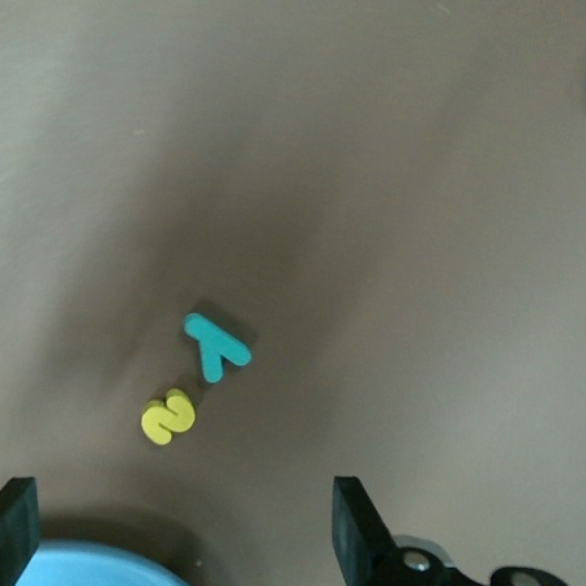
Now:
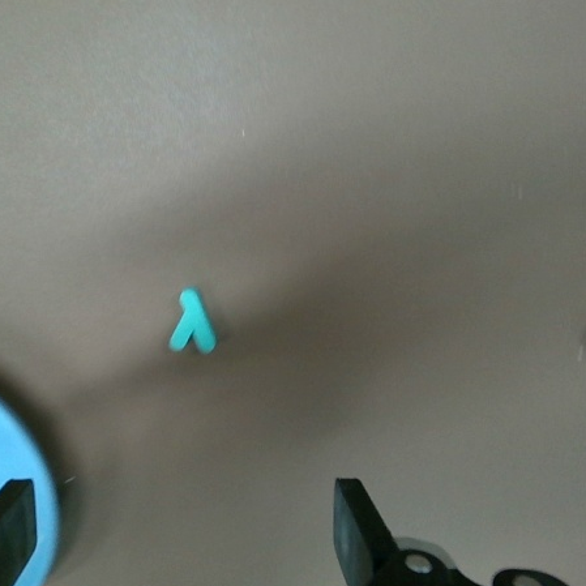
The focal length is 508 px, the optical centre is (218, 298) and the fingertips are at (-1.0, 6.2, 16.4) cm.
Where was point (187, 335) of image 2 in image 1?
[217, 360]
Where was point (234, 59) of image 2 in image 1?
[78, 64]
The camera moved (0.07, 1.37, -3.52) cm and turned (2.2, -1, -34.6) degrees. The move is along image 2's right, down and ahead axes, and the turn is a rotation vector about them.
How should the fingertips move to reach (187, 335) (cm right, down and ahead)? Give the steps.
Same point in image 1: (217, 360)
Lens distortion: small
Corrected for the turn = (217, 360) rotated by (-2.2, 1, 34.6) degrees = (184, 370)
Disparity in y = 370 - 335 = 35 px
Pixels from centre = 370 - 298 = 72 px
Depth = (focal length * move down - pixels from centre * move ahead) / disparity = (508 * 1.37 - 72 * (-3.52)) / 35 = (695.96 - (-253.44)) / 35 = 949.4 / 35 = 27.1 cm
Right of the camera = (x - centre x) * depth / focal length = (187 - 218) * 27.1 / 508 = -1.7 cm
Down from the camera = (y - centre y) * depth / focal length = (335 - 298) * 27.1 / 508 = 2.0 cm
From the fingertips = (right, down, depth) - fingertips = (-1.7, 2.0, 27.1) - (-1.0, 6.2, 16.4) = (-0.7, -4.2, 10.7) cm
Between the fingers? no
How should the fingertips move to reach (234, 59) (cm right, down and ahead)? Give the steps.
Same point in image 1: (78, 64)
Lens distortion: small
Corrected for the turn = (78, 64) rotated by (-2.2, 1, 34.6) degrees = (238, 52)
Disparity in y = 52 - 59 = -7 px, too small to triangulate
Depth by eye ≈ 23.4 cm
Right of the camera = (x - centre x) * depth / focal length = (234 - 218) * 23.4 / 508 = 0.7 cm
Down from the camera = (y - centre y) * depth / focal length = (59 - 298) * 23.4 / 508 = -11.0 cm
From the fingertips = (right, down, depth) - fingertips = (0.7, -11.0, 23.4) - (-1.0, 6.2, 16.4) = (1.7, -17.2, 7.0) cm
Between the fingers? no
